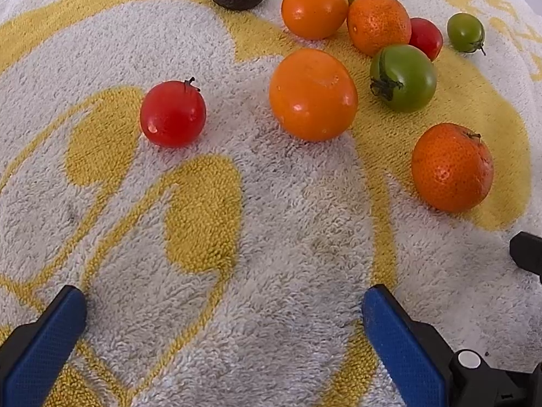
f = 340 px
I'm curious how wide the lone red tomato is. Roughly 1.0 in.
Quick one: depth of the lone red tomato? Roughly 4.9 in.
